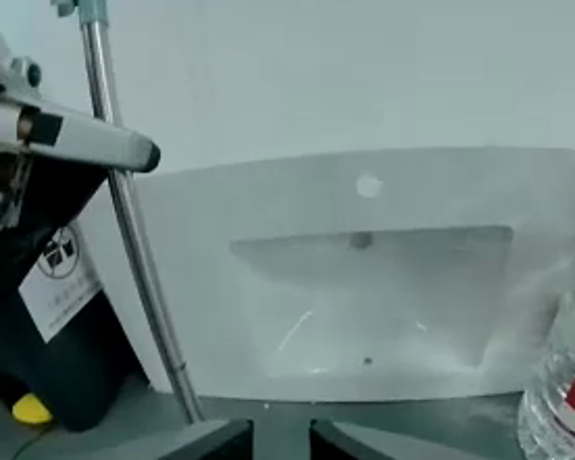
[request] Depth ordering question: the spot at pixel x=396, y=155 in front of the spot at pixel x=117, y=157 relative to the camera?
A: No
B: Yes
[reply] A
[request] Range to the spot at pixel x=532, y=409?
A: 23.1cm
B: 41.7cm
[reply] B
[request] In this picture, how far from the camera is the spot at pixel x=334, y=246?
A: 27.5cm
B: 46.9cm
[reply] B
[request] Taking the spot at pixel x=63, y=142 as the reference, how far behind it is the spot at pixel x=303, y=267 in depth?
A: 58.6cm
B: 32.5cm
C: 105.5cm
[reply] B
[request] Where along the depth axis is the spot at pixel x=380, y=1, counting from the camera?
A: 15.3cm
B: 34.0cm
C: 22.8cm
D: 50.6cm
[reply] D
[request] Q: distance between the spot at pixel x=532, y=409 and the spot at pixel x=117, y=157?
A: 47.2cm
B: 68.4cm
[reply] B
